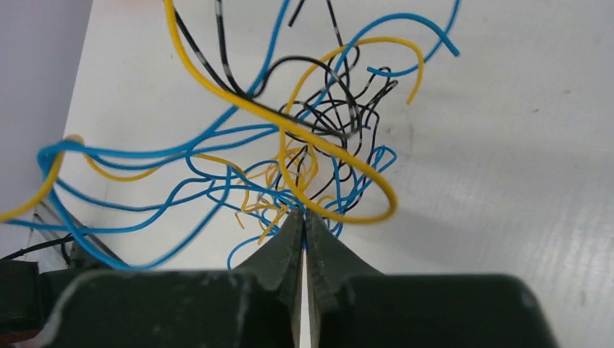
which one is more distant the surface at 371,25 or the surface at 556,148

The surface at 371,25.

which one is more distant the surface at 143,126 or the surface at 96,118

The surface at 96,118.

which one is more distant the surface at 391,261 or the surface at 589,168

The surface at 391,261.

